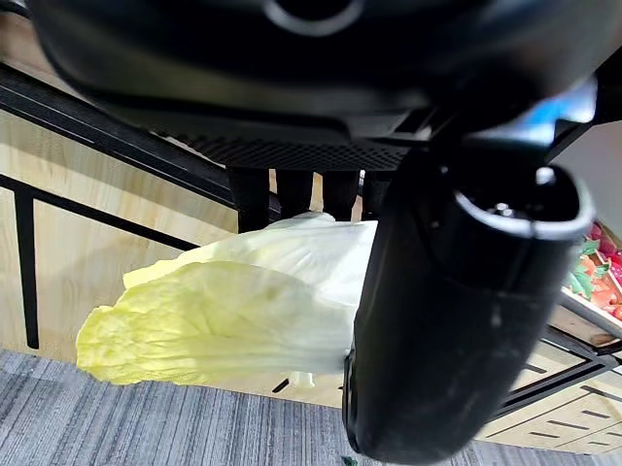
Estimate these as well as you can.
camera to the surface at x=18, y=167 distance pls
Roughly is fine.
27 centimeters.
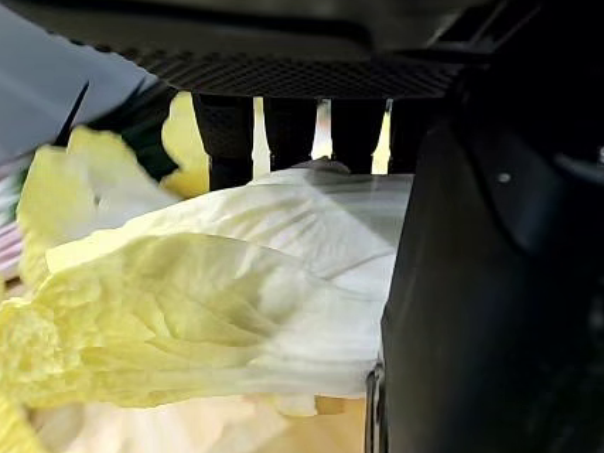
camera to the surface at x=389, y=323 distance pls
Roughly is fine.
8 centimeters.
